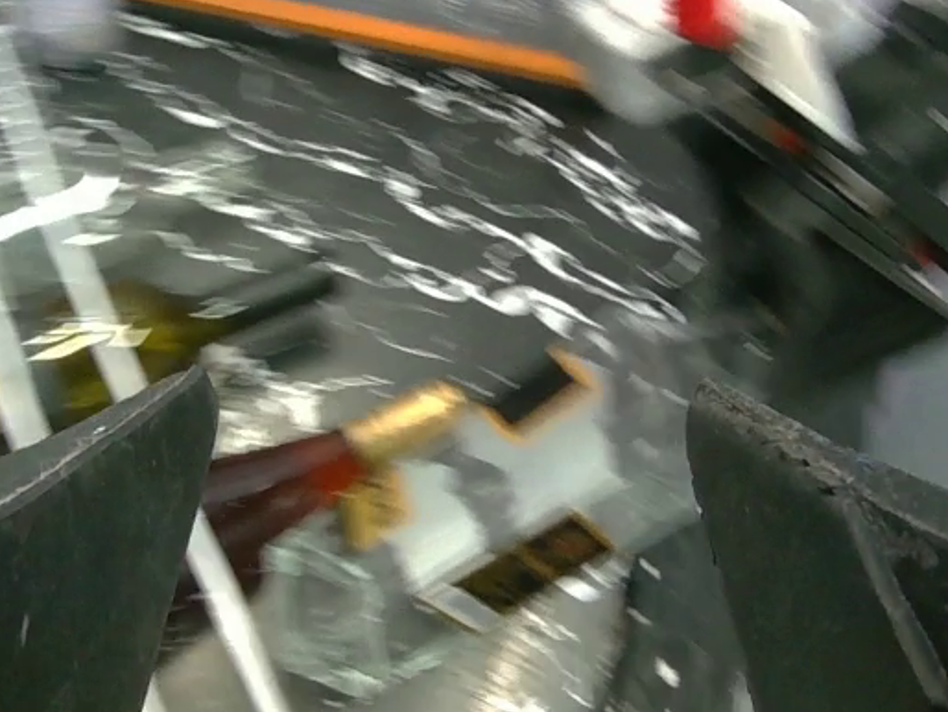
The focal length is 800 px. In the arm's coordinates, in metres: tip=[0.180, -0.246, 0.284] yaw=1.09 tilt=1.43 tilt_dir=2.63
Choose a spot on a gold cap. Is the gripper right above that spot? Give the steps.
Gold cap: pixel (391, 432)
Spot straight below the gripper: (328, 624)
Offset right in the picture ~ 0.020 m
Offset up in the picture ~ 0.081 m
Picture right, in the arm's axes = (cos(yaw), sin(yaw)) = (cos(1.09), sin(1.09)) = (0.462, 0.887)
Picture up, in the arm's axes = (-sin(yaw), cos(yaw)) = (-0.887, 0.462)
Move = offset right * picture right + offset up * picture up = 0.020 * (0.462, 0.887) + 0.081 * (-0.887, 0.462) = (-0.063, 0.055) m
New position = tip + move = (0.180, -0.246) + (-0.063, 0.055) = (0.117, -0.191) m
Distance to move = sqrt((-0.063)**2 + 0.055**2) = 0.084 m
Lined up (within 0.02 m)? 0.084 >= 0.02, so no
